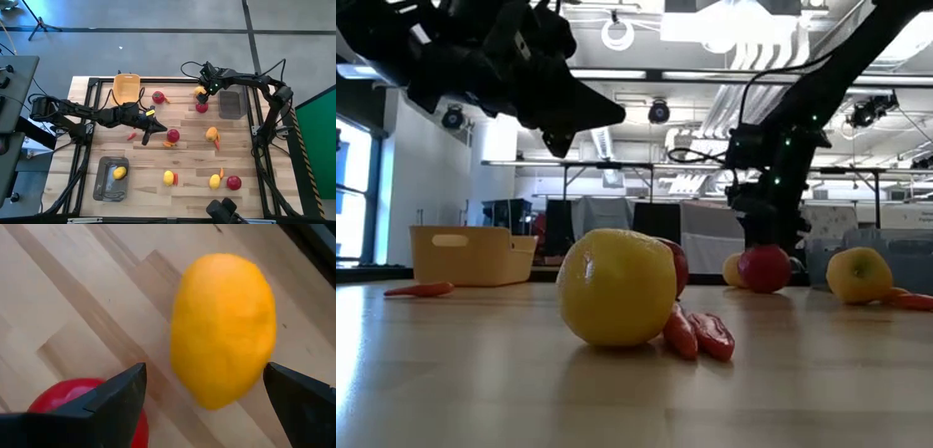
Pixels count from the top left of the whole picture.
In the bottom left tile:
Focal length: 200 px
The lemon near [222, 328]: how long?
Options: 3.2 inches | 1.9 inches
3.2 inches
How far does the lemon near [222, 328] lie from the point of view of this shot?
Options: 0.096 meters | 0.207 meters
0.096 meters
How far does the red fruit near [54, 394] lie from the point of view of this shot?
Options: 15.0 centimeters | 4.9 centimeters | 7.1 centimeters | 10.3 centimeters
10.3 centimeters
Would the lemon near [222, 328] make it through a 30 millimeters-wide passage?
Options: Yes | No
No
